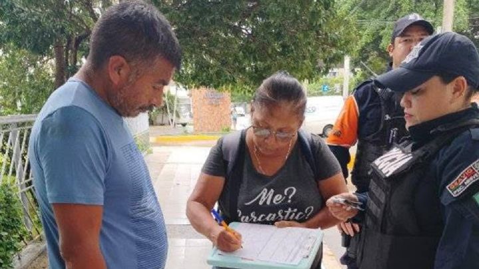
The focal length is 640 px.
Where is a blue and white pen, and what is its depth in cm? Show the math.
Pixel: (223, 223)
Edges: (211, 209), (242, 248)
Span in the image = √((242 − 211)² + (248 − 209)²) = 50 px
True span ≈ 15.8 cm
Distance = focal length × true span / span in the image = 640 × 15.8 / 50 = 202.2 cm
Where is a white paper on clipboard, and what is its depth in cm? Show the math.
Pixel: (274, 243)
Edges: (219, 251), (314, 244)
Span in the image = √((314 − 219)² + (251 − 244)²) = 95 px
True span ≈ 27.9 cm
Distance = focal length × true span / span in the image = 640 × 27.9 / 95 = 188.0 cm
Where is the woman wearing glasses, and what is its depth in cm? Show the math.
Pixel: (267, 170)
Edges: (215, 244), (305, 94)
Span in the image = √((305 − 215)² + (244 − 94)²) = 175 px
True span ≈ 55.7 cm
Distance = focal length × true span / span in the image = 640 × 55.7 / 175 = 203.7 cm
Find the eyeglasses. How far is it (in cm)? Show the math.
Pixel: (276, 133)
Edges: (253, 130), (293, 136)
Span in the image = √((293 − 253)² + (136 − 130)²) = 40 px
True span ≈ 13.0 cm
Distance = focal length × true span / span in the image = 640 × 13.0 / 40 = 208.0 cm
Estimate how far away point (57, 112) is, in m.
1.548
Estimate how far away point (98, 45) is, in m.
1.633
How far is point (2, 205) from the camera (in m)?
3.051
